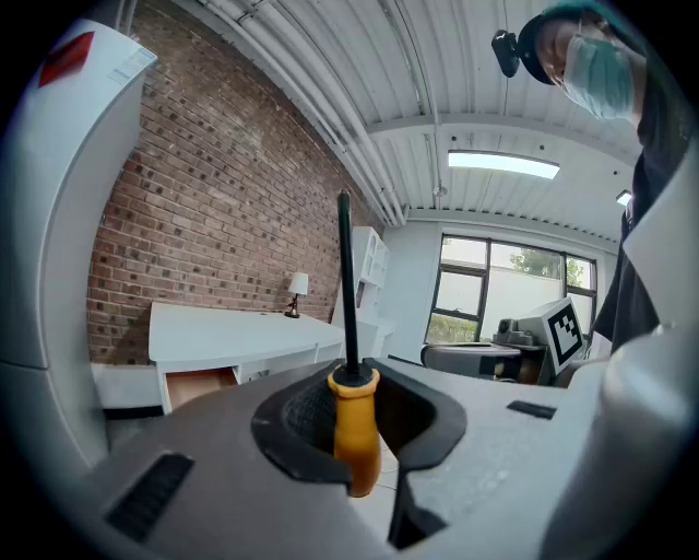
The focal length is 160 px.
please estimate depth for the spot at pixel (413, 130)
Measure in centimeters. about 130.7 cm
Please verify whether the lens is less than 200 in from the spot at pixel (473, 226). yes
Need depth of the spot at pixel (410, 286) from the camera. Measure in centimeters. about 303.8 cm
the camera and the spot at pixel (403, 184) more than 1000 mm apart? yes
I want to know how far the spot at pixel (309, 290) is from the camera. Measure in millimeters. about 1743 mm
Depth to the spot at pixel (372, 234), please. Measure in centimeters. about 218.0 cm
